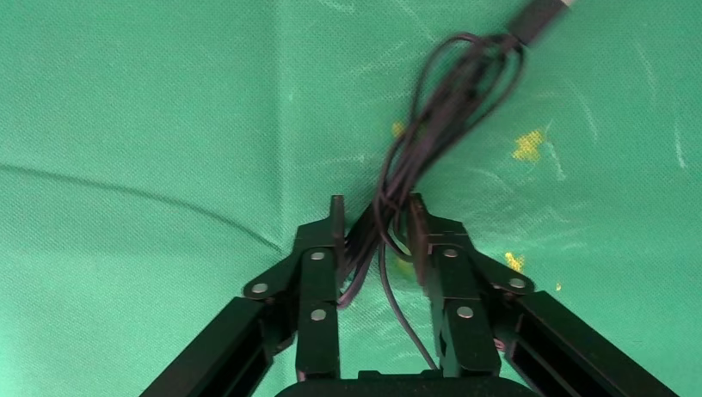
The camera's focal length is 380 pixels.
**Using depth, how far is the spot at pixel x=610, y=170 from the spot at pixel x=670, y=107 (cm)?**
3.5 centimetres

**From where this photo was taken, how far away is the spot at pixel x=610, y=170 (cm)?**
16.7 centimetres

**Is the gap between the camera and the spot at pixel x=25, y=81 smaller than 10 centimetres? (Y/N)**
N

